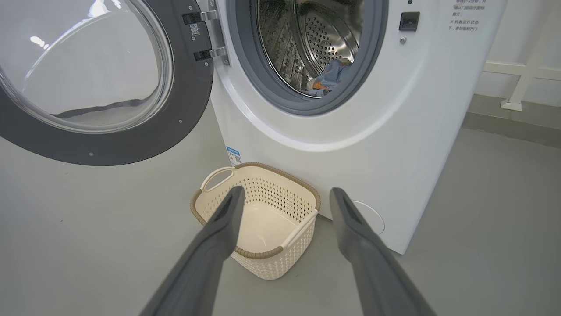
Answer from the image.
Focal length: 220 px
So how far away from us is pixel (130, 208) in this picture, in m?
0.69m

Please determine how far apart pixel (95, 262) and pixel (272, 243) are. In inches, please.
18in

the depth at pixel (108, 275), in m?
0.50m

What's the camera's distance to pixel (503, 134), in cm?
74cm

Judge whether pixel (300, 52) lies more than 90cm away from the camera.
nope

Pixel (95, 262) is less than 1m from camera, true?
yep

